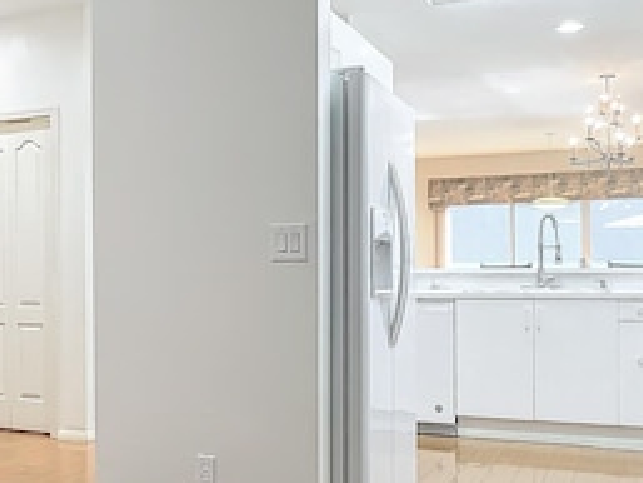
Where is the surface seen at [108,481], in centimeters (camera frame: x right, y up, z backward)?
(-83, -94, -343)

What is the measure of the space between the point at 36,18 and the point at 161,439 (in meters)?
3.63

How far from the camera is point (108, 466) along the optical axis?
343cm

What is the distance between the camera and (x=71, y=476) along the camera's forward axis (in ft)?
15.4

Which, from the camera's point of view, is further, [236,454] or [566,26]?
[566,26]

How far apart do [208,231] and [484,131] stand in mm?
8085

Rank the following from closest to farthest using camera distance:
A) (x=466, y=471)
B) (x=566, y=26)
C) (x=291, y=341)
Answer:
(x=291, y=341), (x=466, y=471), (x=566, y=26)

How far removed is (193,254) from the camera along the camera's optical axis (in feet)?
11.0

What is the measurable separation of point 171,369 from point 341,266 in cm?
74

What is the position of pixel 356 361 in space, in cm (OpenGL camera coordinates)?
(12, -44, -335)

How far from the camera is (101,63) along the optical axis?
3511 millimetres

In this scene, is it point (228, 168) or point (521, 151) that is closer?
point (228, 168)

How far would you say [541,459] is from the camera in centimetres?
558

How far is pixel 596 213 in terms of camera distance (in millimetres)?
12436

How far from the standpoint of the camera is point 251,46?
10.8 ft

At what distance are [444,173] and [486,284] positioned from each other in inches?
224

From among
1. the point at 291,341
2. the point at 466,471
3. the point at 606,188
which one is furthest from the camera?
the point at 606,188

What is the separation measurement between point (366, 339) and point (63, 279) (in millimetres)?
3038

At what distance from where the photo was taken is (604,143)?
8.59 m

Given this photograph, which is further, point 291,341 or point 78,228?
point 78,228

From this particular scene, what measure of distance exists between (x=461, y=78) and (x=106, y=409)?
18.5 feet

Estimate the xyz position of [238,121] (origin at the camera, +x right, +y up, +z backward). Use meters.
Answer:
(-0.31, 0.44, -3.31)

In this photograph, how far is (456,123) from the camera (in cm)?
1046
